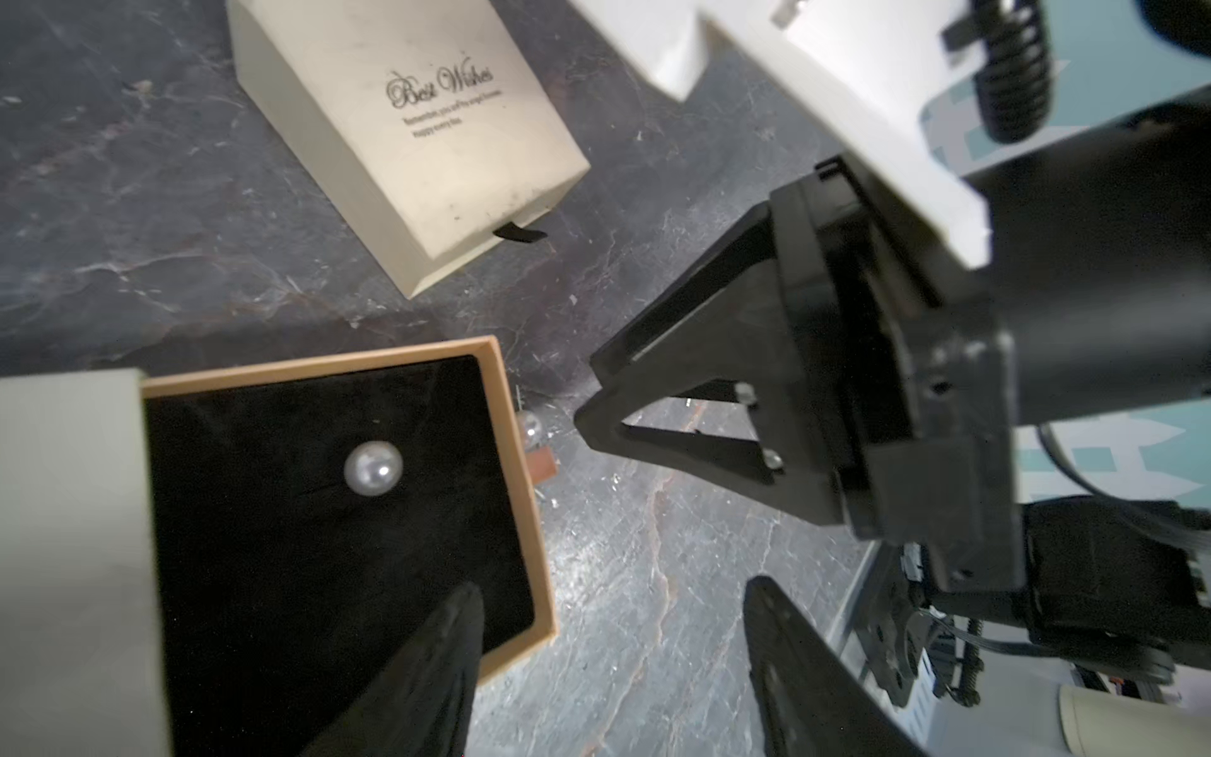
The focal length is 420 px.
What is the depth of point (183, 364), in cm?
11.4
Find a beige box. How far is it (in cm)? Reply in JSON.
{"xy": [397, 90], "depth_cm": 12.6}
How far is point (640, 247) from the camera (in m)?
0.228
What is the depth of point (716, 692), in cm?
20.1
